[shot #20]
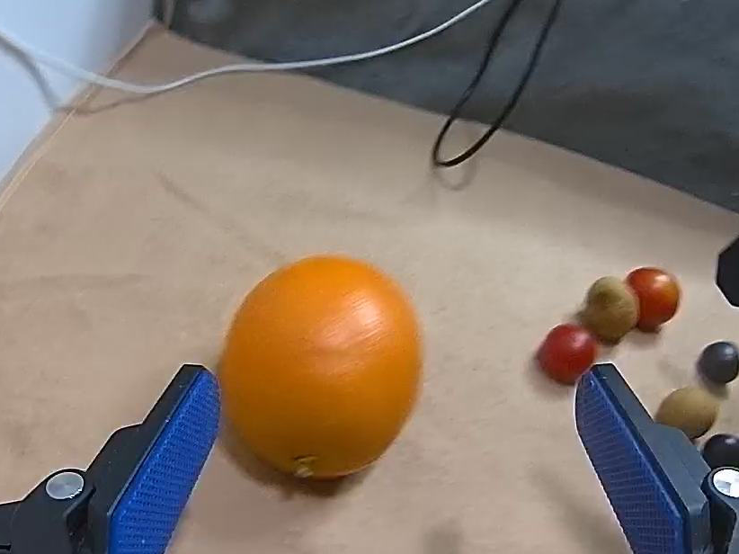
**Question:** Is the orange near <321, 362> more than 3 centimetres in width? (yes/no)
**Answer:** Yes.

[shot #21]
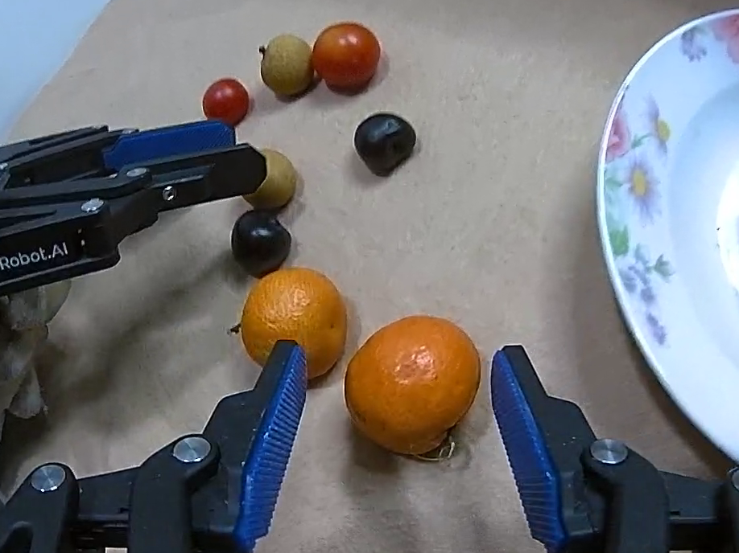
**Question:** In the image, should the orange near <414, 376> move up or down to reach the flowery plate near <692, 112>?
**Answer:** Up.

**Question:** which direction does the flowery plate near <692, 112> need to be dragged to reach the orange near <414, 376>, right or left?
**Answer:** Left.

